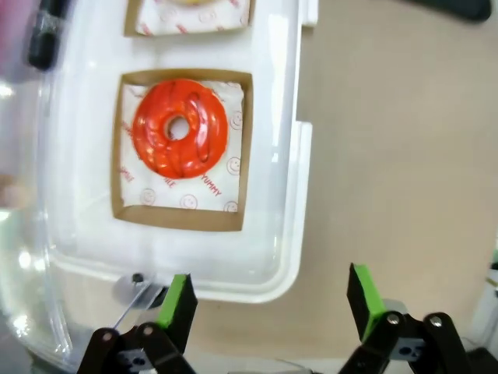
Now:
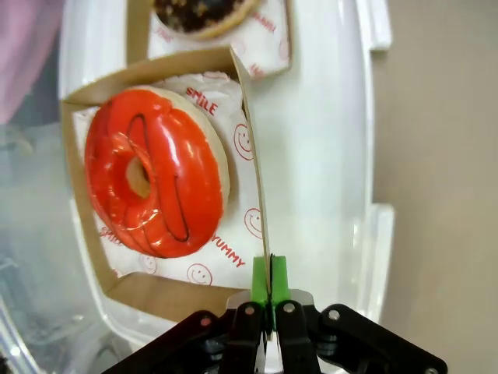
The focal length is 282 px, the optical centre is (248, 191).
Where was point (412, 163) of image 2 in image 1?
[326, 102]
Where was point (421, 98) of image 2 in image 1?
[335, 61]
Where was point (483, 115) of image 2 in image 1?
[381, 77]
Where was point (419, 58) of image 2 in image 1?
[336, 36]
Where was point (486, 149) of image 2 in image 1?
[383, 99]
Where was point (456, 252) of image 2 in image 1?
[363, 173]
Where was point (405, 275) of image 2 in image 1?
[323, 190]
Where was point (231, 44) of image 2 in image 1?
[206, 11]
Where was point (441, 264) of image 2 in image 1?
[352, 182]
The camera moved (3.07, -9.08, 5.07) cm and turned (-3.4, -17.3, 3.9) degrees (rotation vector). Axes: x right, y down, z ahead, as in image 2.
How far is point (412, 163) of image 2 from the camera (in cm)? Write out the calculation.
Match in image 1: (326, 102)
Lens distortion: too large to triangulate
Depth by eye ≈ 17.5 cm
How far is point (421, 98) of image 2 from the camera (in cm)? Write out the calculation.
Match in image 1: (335, 61)
Lens distortion: too large to triangulate
Depth by eye ≈ 16.3 cm
